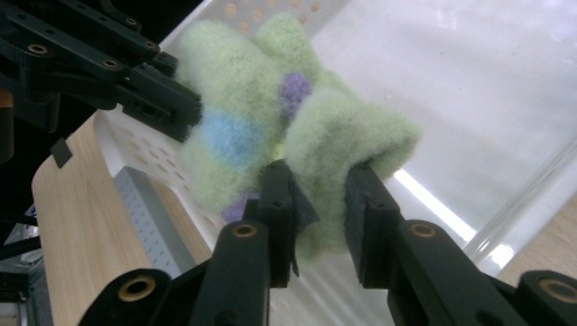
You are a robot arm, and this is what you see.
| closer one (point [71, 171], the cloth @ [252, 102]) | the cloth @ [252, 102] |
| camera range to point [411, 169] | 181 mm |
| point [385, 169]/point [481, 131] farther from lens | point [481, 131] |
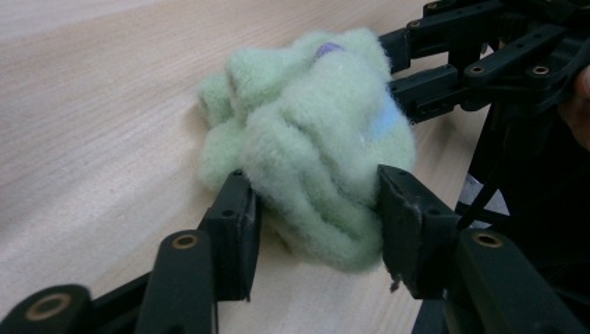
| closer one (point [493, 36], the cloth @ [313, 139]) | the cloth @ [313, 139] |
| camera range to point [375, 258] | 91 mm |
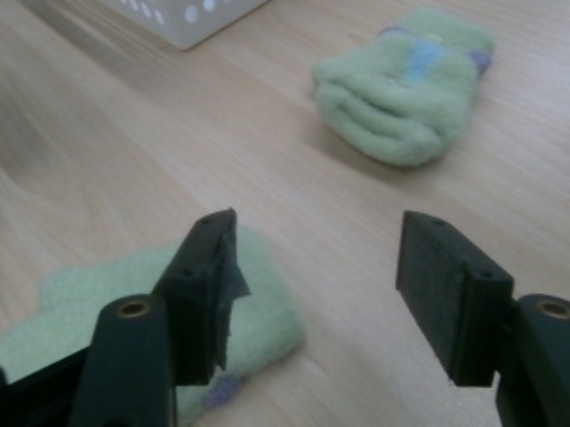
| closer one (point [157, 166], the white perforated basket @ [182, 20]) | point [157, 166] |
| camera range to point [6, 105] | 242 mm |
